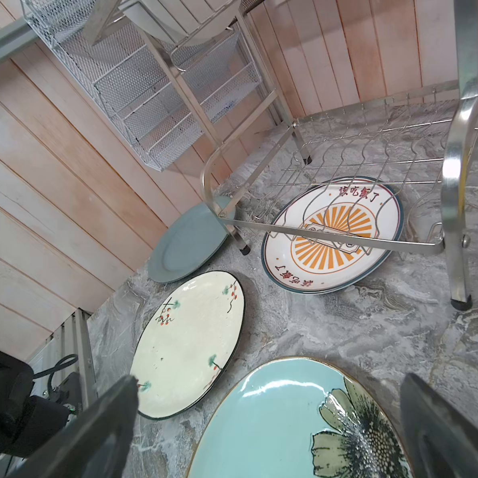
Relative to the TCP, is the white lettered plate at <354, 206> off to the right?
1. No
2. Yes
2
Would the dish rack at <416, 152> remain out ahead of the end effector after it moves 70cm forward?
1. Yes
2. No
2
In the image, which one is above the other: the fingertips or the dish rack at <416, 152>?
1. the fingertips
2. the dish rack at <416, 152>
2
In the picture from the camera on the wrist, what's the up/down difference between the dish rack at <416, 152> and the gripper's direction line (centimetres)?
up: 1.0cm
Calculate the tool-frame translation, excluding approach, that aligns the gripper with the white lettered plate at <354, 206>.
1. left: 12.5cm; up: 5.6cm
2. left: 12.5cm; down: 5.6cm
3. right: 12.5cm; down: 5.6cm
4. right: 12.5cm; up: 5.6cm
3
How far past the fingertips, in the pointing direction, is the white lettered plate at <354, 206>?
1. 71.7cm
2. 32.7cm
2
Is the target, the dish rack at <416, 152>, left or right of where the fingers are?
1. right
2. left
1
